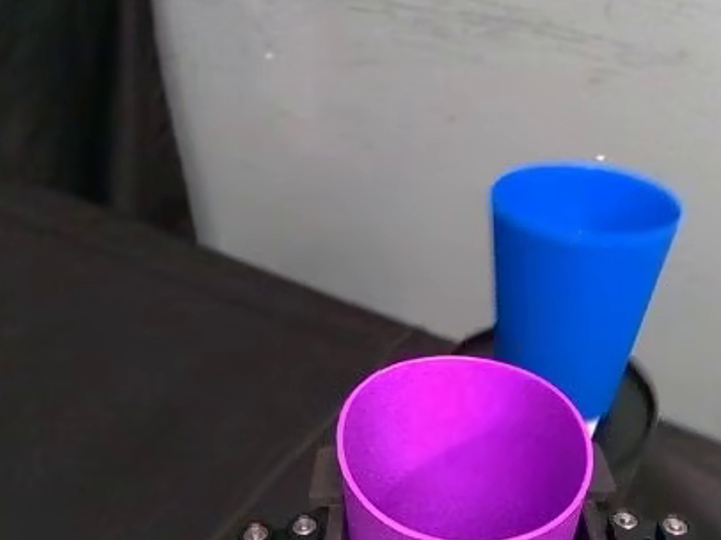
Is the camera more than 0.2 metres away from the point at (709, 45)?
yes
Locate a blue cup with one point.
(579, 279)
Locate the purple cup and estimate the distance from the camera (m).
(460, 489), 0.168 metres
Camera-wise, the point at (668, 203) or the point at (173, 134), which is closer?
It looks like the point at (668, 203) is nearer.
